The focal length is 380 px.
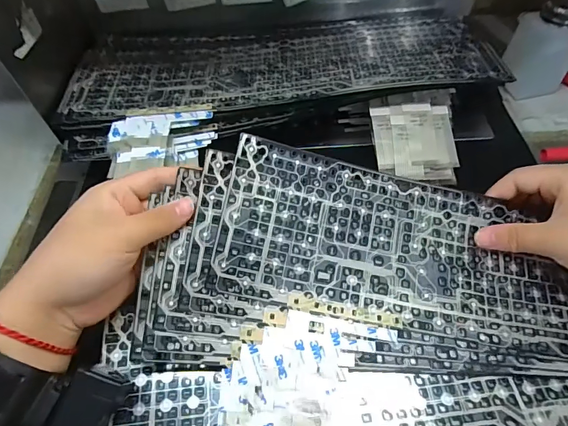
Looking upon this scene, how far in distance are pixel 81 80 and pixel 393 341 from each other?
0.418 meters

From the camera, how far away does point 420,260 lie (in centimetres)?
30.9

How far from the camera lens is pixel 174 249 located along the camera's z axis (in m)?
0.287

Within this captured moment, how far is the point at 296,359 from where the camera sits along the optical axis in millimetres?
273

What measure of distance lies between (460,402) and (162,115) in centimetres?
34.8

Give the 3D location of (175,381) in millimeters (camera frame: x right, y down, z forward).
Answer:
(-79, 122, 275)

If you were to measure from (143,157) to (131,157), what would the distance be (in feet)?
0.037

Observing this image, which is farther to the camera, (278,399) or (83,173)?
(83,173)

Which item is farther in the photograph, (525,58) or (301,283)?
(525,58)

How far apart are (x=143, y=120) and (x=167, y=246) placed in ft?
0.513

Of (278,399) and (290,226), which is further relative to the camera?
(290,226)

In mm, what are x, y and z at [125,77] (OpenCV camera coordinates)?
(-177, -151, 427)

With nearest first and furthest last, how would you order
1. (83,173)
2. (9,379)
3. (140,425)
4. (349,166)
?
(9,379) < (140,425) < (349,166) < (83,173)

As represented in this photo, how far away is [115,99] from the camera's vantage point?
40.4 cm

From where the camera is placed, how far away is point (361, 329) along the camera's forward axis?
285 mm

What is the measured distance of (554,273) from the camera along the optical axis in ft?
1.028

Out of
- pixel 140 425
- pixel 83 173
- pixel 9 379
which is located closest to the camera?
pixel 9 379

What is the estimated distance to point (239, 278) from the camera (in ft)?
0.945

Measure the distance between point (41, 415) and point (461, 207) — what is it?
339 mm

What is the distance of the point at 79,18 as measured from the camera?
0.482 meters

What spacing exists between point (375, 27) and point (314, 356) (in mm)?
371

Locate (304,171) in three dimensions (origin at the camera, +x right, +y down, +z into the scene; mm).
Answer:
(16, -33, 308)

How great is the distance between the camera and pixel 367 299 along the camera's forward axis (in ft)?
0.966
